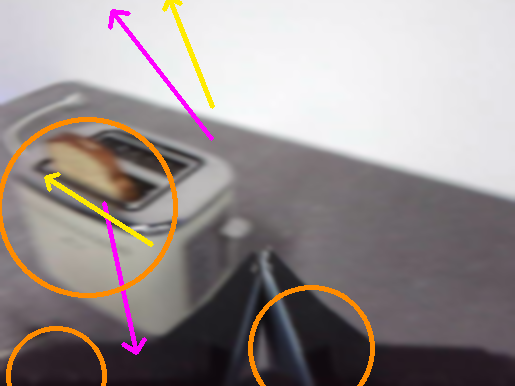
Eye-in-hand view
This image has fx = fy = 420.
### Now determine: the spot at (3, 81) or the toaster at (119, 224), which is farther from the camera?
spot at (3, 81)

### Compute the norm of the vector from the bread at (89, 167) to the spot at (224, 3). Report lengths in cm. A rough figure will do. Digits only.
54

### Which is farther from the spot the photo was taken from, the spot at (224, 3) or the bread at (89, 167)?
spot at (224, 3)

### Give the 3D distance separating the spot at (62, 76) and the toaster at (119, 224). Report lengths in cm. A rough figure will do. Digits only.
95

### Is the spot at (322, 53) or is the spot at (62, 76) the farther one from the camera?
spot at (62, 76)

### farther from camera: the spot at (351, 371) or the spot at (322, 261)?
spot at (322, 261)

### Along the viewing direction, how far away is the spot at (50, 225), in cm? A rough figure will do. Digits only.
49

